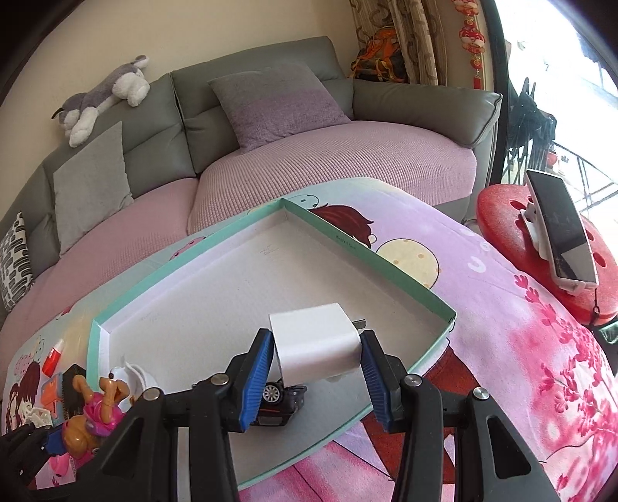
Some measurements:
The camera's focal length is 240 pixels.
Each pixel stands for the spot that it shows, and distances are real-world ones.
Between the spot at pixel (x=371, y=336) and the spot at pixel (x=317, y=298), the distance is 0.089 meters.
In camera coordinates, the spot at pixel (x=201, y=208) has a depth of 0.447 meters.
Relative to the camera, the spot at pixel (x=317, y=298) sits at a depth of 0.196 meters.
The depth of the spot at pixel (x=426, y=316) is 0.153 meters.
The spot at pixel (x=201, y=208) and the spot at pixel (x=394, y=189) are 0.375 meters apart.
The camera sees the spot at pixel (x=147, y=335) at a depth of 0.200 meters.
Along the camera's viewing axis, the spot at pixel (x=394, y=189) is 0.329 meters out.
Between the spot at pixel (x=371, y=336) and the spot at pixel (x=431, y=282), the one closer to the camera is the spot at pixel (x=371, y=336).
